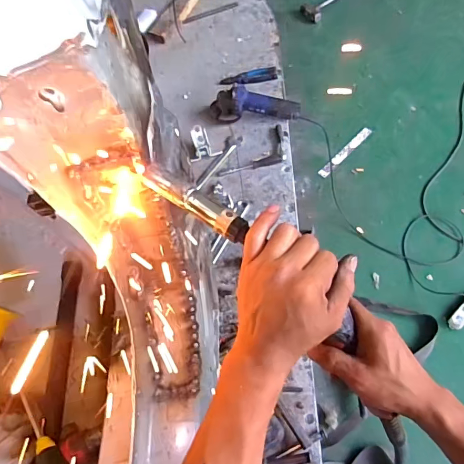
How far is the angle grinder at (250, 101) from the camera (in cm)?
128.3
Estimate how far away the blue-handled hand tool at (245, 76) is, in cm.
140.2
